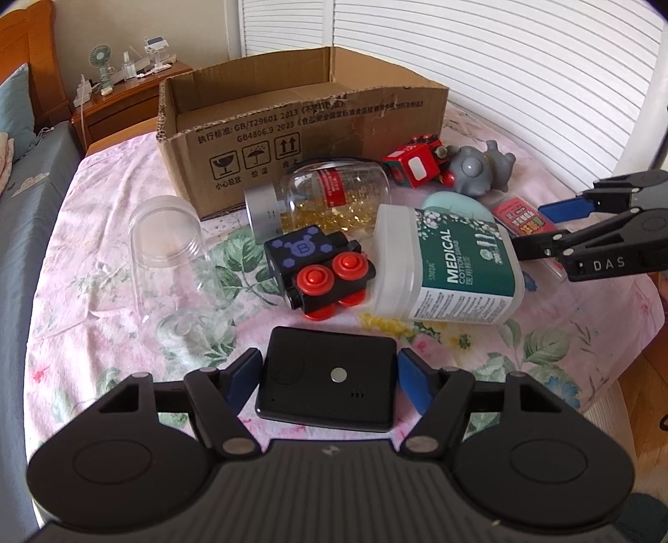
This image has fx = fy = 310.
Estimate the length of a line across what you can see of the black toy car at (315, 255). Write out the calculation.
Real size ≈ 5.0 cm
Edge pixels: (302, 228), (338, 304)
Apparent size = √((338 − 302)² + (304 − 228)²) = 84 px
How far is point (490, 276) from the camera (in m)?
0.15
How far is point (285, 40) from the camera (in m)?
0.87
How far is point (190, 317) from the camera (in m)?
0.18
